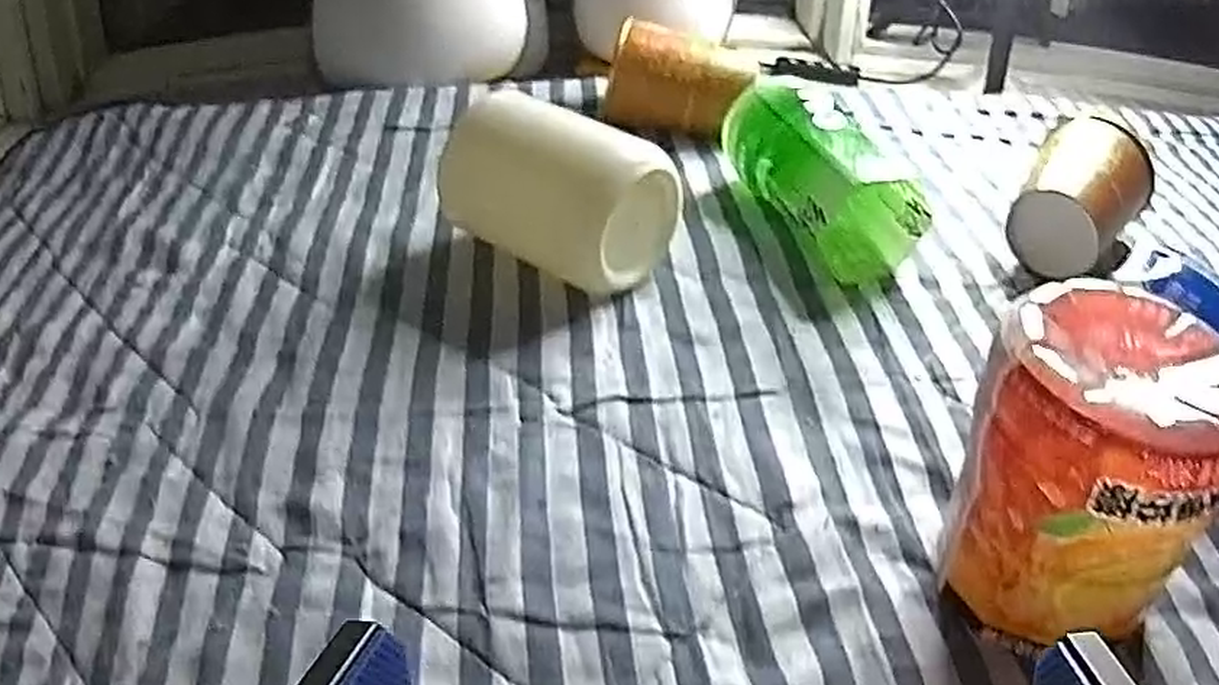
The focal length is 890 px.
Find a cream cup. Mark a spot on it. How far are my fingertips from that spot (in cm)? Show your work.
Where the fingertips would meet: pixel (720, 616), depth: about 13.1 cm
Cream cup: pixel (561, 190), depth: about 38.1 cm
Ahead = object depth - fingertip depth = 38.1 - 13.1 = 25.0 cm
Right of the fingertips: about -7.0 cm
Down from the fingertips: about -11.9 cm
Straight-line distance = sqrt(ahead^2 + right^2 + down^2) = sqrt(25.0^2 + (-7.0)^2 + (-11.9)^2) = 28.6 cm
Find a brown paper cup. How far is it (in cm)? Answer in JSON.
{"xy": [1082, 202], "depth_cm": 42.3}
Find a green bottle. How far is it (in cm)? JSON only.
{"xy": [821, 180], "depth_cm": 41.7}
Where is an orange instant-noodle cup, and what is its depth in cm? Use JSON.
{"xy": [1103, 462], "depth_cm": 21.7}
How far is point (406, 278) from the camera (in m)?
0.413
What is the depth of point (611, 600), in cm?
28.0
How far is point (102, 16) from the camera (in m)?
0.634
